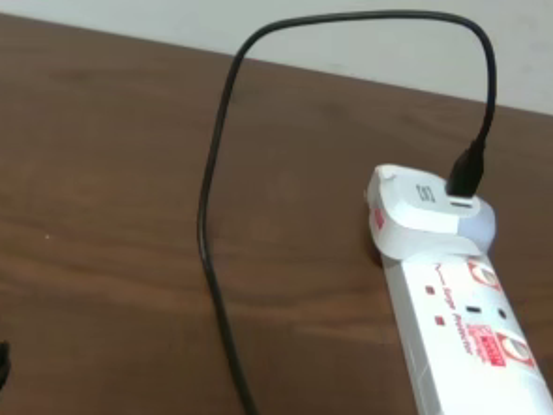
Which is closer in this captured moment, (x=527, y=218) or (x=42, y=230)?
(x=42, y=230)

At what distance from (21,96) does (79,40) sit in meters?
0.118

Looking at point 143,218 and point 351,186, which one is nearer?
point 143,218

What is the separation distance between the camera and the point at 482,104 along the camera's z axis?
2.073 ft

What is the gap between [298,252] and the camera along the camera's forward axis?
387 mm

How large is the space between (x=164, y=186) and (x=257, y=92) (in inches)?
7.09

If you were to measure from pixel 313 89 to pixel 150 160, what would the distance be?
0.214 m

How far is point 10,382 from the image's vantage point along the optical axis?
27.7cm

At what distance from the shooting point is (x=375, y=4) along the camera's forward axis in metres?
0.571

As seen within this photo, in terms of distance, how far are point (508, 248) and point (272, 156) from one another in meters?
0.186

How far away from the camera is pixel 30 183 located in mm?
389

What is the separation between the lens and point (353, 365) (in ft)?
1.059

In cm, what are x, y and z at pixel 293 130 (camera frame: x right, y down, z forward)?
(1.4, -6.6, 51.2)

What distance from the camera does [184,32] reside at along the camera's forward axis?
583 millimetres

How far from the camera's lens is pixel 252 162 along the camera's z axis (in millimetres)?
459

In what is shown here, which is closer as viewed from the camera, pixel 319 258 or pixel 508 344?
pixel 508 344

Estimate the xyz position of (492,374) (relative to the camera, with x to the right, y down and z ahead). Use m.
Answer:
(0.105, 0.081, 0.302)

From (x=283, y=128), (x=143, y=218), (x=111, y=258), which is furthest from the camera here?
(x=283, y=128)

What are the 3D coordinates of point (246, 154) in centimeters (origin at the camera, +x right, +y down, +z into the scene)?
(-2.3, -4.1, 46.8)

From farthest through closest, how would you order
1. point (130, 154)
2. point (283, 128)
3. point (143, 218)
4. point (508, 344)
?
point (283, 128), point (130, 154), point (143, 218), point (508, 344)

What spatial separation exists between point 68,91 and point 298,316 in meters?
0.282

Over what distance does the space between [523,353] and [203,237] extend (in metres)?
0.191

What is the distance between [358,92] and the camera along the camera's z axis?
0.598m
